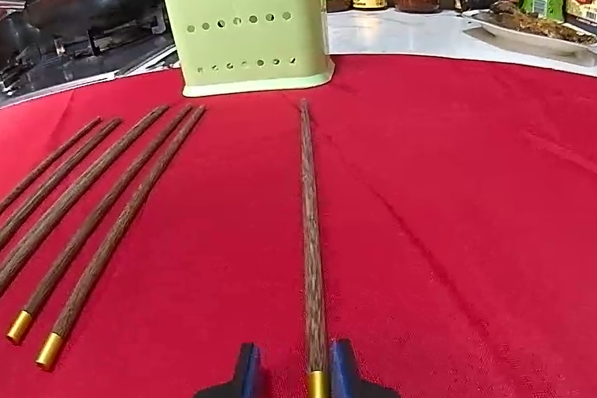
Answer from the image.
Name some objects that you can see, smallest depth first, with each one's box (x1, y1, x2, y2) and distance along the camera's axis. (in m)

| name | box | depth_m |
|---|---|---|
| brown wooden chopstick | [36, 106, 205, 372] | 0.157 |
| brown wooden chopstick | [7, 106, 192, 345] | 0.165 |

